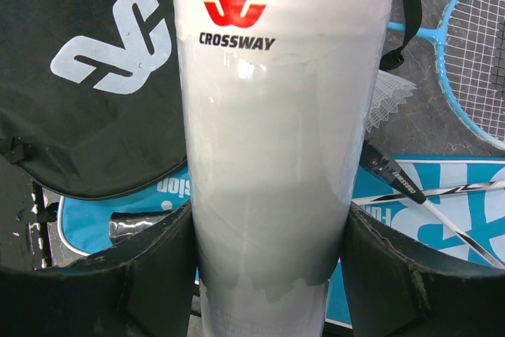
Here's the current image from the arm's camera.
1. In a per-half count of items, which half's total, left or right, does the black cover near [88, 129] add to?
Left
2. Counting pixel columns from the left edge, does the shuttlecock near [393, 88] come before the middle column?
No
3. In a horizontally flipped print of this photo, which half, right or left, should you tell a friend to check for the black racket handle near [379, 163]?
Left
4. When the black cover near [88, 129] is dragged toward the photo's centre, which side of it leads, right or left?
Right
